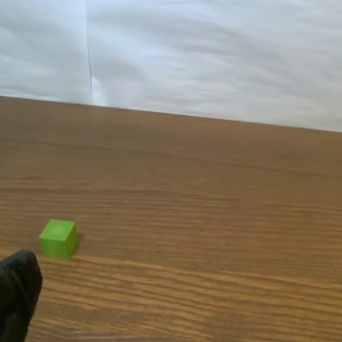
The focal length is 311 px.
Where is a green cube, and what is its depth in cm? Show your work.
Location: (59, 239)
Edges: (58, 221), (58, 257)
Size in the image = 257 − 221 = 36 px
Physical size ≈ 3.6 cm
Depth = focal length × physical size ÷ size in the image = 311 × 3.6 ÷ 36 = 31.1 cm
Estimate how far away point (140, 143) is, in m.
0.513
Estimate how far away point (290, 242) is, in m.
0.350
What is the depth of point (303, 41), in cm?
53.5
